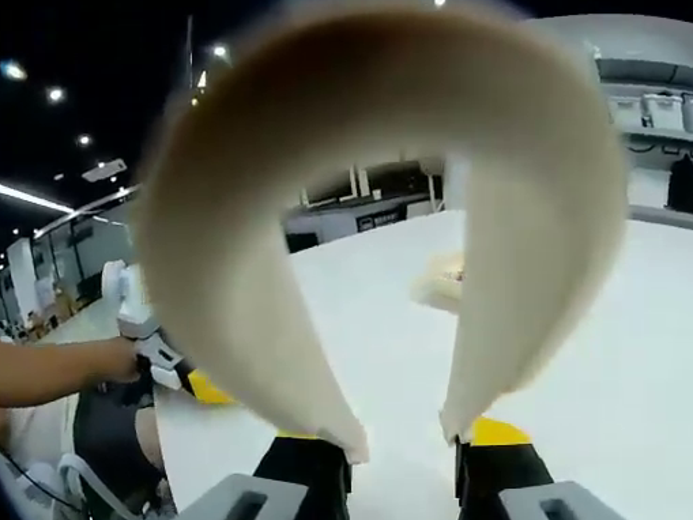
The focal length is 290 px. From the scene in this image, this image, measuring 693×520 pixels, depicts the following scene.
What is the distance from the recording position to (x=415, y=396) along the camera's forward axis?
18.8 centimetres

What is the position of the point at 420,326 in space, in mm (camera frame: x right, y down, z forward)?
(77, 70, 290)

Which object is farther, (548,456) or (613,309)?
(613,309)

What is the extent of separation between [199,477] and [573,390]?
0.273 m

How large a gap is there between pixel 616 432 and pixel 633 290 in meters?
0.265

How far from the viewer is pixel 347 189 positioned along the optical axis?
3.114m

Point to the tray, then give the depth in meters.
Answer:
[441, 281], 0.326 meters

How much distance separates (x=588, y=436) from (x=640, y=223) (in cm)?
95.7

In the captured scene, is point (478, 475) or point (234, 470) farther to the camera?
point (234, 470)

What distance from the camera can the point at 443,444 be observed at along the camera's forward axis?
0.457 ft

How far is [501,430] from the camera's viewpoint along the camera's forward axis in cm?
7.2

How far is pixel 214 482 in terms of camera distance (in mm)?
131

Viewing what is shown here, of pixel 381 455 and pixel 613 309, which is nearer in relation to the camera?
pixel 381 455

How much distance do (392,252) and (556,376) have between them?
47.4 cm

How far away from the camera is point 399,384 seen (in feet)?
0.677

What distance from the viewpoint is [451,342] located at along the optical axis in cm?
24.6

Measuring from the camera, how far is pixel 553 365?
17.4cm

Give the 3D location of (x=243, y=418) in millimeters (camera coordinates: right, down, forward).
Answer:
(-88, 122, 194)
